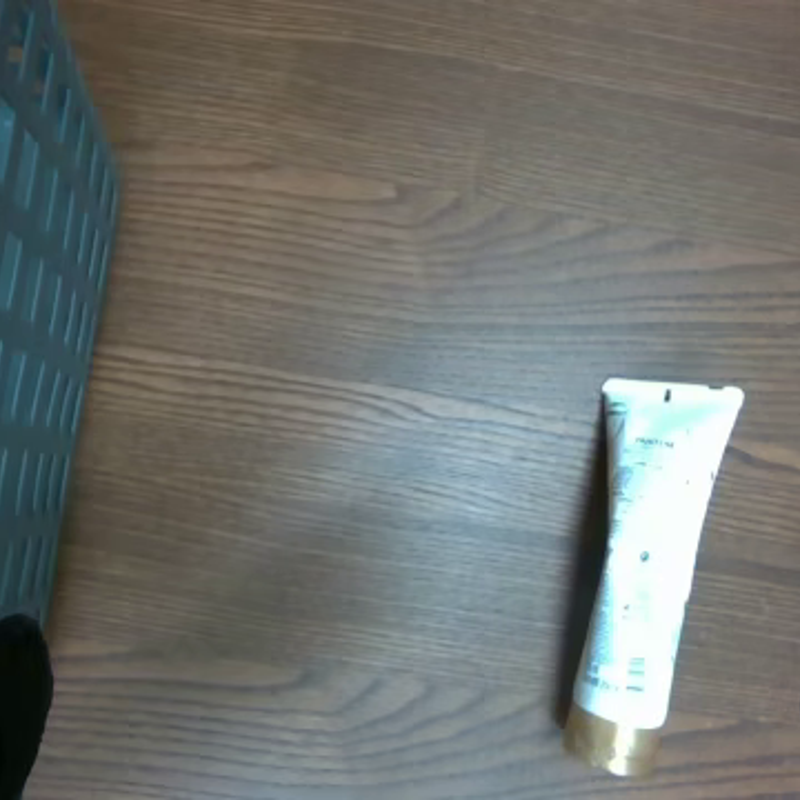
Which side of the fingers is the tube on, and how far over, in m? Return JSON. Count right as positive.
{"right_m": 0.139}
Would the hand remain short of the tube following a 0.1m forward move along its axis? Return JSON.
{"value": true}
